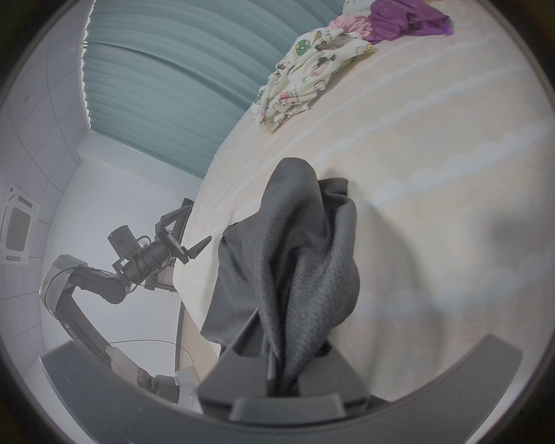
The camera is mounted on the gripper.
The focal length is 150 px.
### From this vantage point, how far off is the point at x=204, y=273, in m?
~0.377m

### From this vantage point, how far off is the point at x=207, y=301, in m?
~0.304m

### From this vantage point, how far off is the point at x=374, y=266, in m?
~0.088m

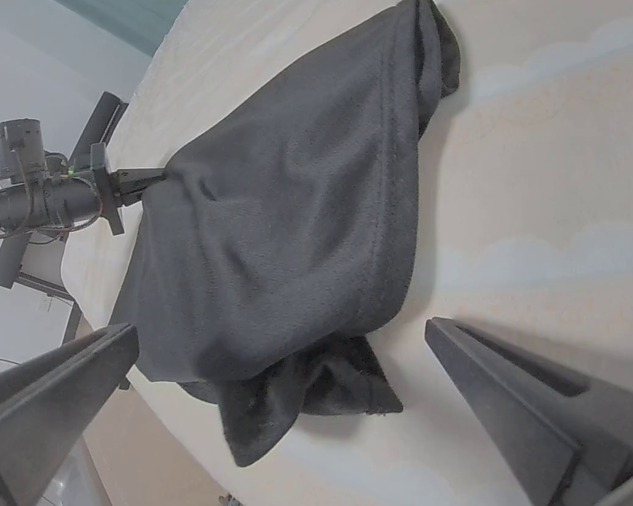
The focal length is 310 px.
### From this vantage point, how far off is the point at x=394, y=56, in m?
~0.124m

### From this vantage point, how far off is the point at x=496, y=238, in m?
~0.104m

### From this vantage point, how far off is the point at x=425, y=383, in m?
~0.108m

